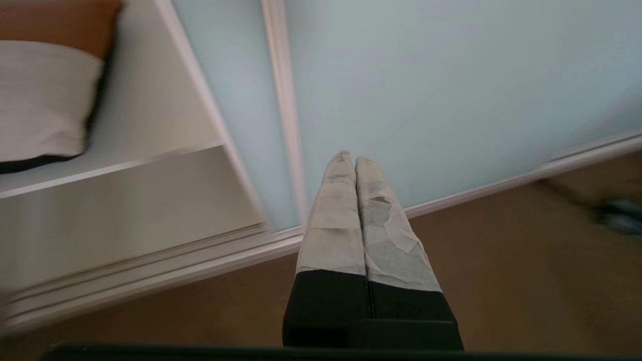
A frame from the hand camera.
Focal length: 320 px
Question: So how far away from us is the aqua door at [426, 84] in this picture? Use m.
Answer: 0.499 metres

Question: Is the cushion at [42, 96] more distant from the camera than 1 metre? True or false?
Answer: False

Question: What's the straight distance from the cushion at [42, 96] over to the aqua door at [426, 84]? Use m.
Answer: 0.586 metres

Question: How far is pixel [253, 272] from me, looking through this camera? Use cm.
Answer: 100.4 centimetres

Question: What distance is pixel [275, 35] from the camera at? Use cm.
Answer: 33.7 centimetres

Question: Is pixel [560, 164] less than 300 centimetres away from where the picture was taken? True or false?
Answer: True

